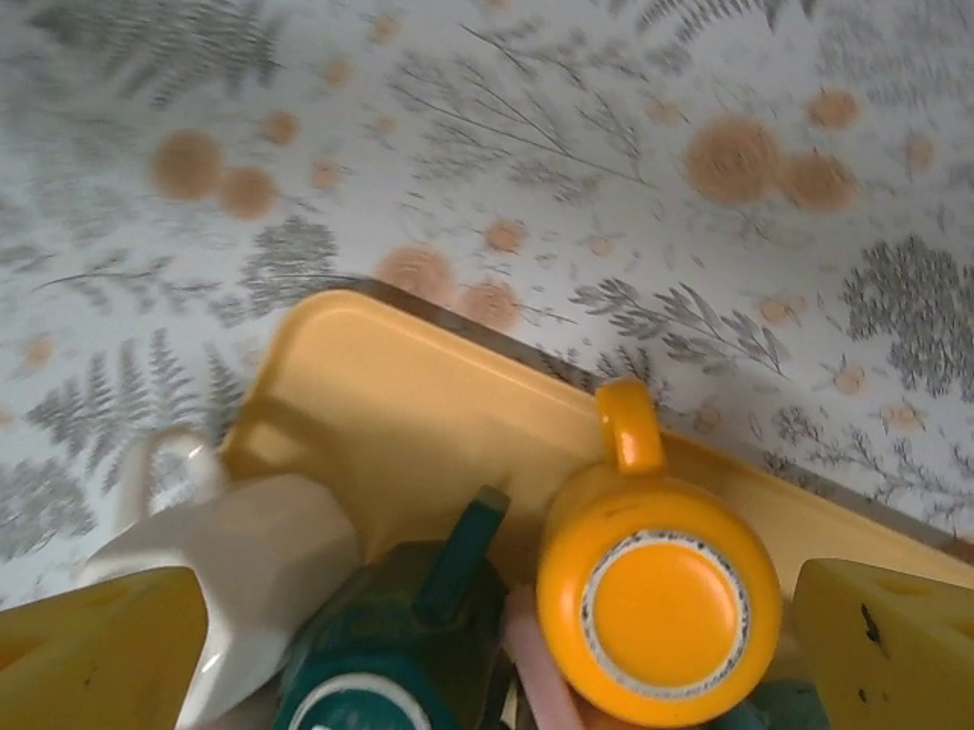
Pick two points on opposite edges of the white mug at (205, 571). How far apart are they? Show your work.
Actual size: about 8.6 cm
Edges: (118, 502), (291, 639)
Size in pixels = sqrt((291 - 118)^2 + (639 - 502)^2) = 221 px
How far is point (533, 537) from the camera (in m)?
0.285
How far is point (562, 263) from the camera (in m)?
0.299
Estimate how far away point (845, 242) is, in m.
0.286
